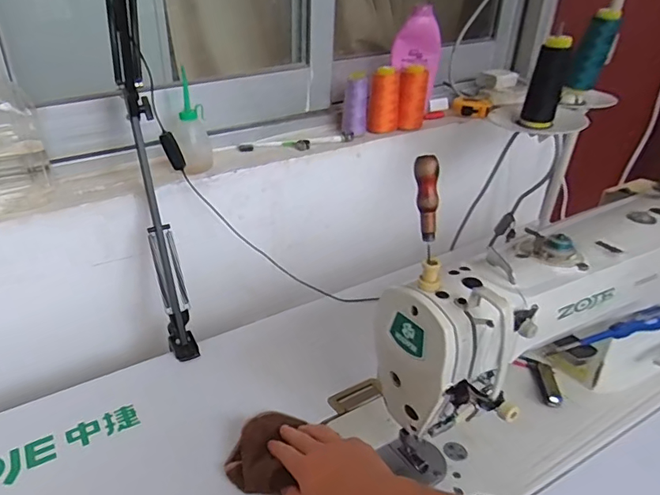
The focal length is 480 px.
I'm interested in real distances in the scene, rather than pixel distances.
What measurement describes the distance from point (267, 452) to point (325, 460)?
79 mm

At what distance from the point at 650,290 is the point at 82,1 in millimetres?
851

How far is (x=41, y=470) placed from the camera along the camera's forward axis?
0.49 m

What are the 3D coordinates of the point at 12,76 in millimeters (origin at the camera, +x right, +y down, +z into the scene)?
(-420, -227, 575)

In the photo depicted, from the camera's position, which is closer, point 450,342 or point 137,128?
point 450,342

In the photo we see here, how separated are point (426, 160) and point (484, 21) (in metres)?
0.79

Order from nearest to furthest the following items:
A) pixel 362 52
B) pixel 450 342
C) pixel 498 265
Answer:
pixel 450 342 < pixel 498 265 < pixel 362 52

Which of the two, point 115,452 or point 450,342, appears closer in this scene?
point 450,342

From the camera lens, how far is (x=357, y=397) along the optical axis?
1.997ft

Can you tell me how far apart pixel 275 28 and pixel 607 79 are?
0.66 metres

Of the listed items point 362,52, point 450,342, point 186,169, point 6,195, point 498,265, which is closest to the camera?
point 450,342

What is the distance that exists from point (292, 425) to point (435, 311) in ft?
0.83

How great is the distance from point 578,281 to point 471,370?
141 millimetres

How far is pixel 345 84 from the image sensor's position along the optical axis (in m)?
0.83

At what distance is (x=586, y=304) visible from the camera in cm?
50.7

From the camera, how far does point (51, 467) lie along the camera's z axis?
1.611 feet

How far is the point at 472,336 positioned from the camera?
16.90 inches

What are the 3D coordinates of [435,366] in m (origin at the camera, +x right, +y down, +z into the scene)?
(0.089, 0.105, 0.441)

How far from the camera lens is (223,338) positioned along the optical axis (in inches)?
26.81

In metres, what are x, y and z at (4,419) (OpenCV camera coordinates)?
(-0.415, 0.221, 0.550)

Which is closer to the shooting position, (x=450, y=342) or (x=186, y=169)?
(x=450, y=342)

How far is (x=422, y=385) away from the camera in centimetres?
46.2

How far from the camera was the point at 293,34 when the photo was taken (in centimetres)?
80.9
